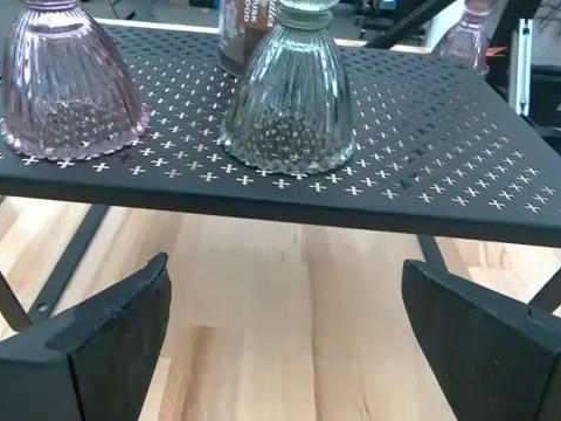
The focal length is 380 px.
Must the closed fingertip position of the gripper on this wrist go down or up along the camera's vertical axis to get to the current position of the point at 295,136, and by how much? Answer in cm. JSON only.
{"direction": "up", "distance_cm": 5.3}

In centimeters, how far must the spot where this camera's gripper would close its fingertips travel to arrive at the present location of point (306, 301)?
18.6

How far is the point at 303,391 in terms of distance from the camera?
23.6 centimetres

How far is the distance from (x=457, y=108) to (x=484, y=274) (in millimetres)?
158

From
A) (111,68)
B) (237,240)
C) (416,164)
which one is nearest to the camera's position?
(111,68)

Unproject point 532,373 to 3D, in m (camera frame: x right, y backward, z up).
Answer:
(0.042, -0.066, -0.027)

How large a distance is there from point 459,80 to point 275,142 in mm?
191

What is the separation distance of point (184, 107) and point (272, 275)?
15.1 cm

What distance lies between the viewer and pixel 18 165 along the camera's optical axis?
15.6 centimetres

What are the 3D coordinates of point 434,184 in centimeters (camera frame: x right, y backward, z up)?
(7.1, -18.0, 1.2)

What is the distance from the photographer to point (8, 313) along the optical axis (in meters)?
0.221

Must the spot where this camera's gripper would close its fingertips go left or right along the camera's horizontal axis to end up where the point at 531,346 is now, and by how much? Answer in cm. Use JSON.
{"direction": "right", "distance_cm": 3.9}

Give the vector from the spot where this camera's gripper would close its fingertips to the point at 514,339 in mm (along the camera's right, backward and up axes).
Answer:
(38, 41, -3)

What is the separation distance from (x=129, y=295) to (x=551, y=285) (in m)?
0.203

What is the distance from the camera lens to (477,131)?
226 millimetres

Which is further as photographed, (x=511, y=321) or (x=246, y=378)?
(x=246, y=378)

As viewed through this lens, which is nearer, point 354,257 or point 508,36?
point 354,257

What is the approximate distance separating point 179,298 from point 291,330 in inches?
3.34

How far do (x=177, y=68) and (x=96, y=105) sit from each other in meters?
0.106

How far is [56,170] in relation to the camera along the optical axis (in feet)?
0.514

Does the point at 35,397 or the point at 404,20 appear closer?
the point at 35,397

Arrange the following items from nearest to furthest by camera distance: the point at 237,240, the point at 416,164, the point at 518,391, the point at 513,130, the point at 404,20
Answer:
the point at 518,391 → the point at 416,164 → the point at 513,130 → the point at 237,240 → the point at 404,20

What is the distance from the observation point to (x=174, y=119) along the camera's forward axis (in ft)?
0.658

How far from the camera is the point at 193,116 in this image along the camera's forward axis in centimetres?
20.6

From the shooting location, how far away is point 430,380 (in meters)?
0.252

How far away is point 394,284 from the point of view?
31.2 centimetres

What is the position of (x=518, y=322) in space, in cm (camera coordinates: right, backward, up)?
(4.3, -7.1, -2.0)
